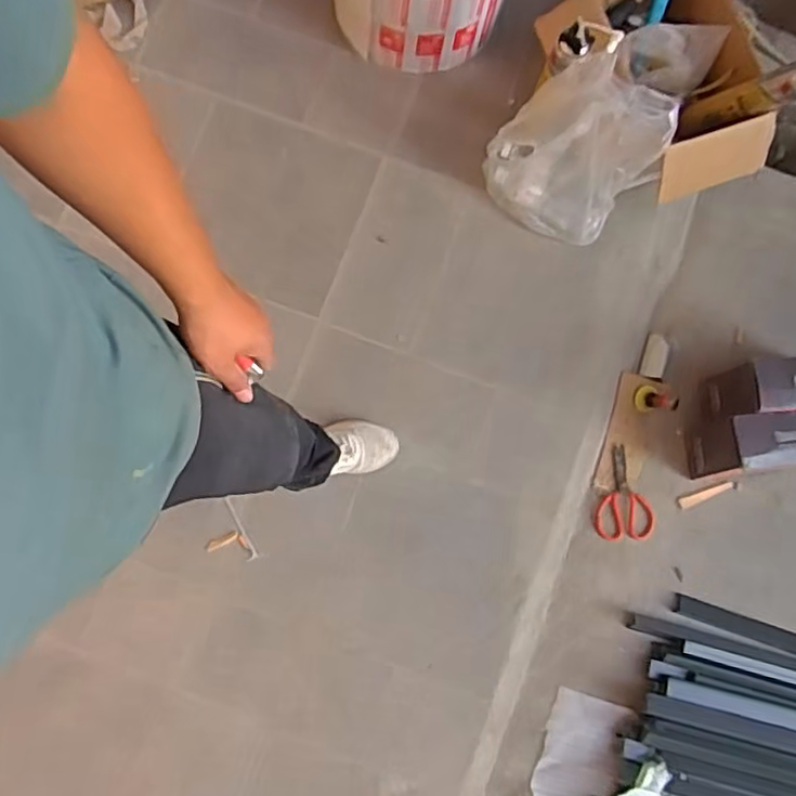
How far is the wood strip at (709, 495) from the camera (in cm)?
144.6
